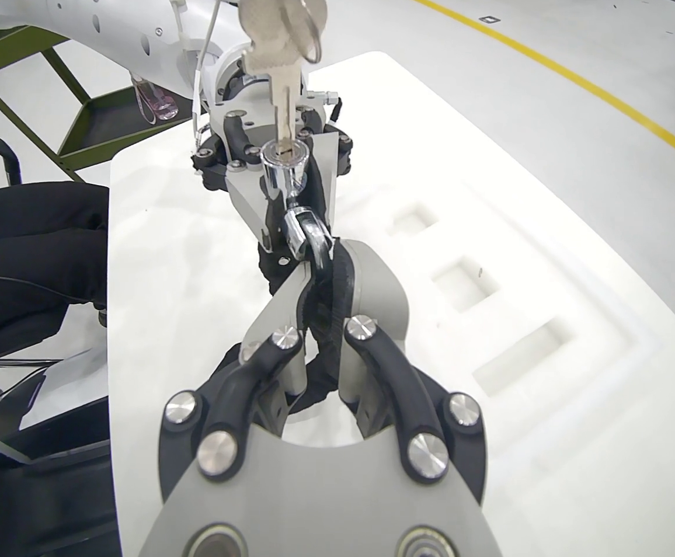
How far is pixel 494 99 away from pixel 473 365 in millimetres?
1657

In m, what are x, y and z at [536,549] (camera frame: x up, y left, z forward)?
(-0.218, -0.160, 0.211)

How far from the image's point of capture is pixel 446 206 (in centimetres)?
32.4

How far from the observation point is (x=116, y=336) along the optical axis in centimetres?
34.2

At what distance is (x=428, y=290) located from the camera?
0.930 ft

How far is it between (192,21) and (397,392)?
0.31 m

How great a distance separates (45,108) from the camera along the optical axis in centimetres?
181.5

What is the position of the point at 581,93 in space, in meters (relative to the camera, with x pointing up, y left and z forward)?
(0.973, -1.295, 1.324)

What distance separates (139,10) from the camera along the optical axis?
199mm

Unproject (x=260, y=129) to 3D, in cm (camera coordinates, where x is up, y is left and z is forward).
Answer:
(8.4, 4.5, 15.1)

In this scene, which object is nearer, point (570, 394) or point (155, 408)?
point (570, 394)

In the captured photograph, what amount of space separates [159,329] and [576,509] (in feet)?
1.49

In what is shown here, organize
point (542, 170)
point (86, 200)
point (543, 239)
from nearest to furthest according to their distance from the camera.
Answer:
1. point (543, 239)
2. point (86, 200)
3. point (542, 170)

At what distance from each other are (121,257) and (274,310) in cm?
42.1

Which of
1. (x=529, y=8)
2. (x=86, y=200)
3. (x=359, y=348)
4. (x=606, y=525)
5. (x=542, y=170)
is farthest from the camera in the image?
(x=529, y=8)

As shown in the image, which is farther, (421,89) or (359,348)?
(421,89)

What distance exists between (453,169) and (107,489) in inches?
33.07

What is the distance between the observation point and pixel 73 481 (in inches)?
20.22

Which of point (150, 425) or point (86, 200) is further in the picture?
point (86, 200)

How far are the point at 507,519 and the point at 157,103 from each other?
47.52 inches

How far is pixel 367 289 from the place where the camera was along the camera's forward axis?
4.07 inches

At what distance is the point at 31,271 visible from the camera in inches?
18.67

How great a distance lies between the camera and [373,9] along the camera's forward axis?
1987 millimetres
